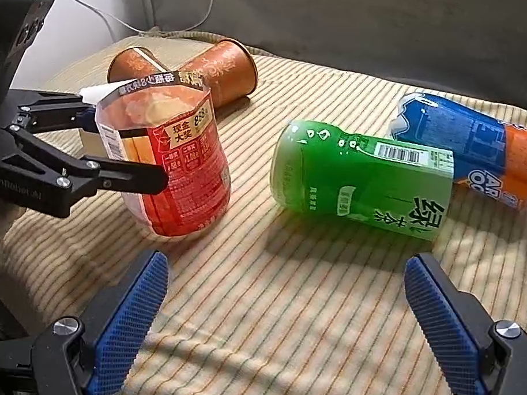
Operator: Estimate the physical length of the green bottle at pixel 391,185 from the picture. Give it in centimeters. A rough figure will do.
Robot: Approx. 11 cm.
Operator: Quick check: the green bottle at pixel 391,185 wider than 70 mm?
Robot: No.
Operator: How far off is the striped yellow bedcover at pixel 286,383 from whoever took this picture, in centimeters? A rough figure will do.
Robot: Approx. 16 cm.
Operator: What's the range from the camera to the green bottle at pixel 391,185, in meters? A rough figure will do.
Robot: Approx. 0.21 m.
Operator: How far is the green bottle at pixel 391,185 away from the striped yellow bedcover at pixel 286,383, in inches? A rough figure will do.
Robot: Approx. 5 in.
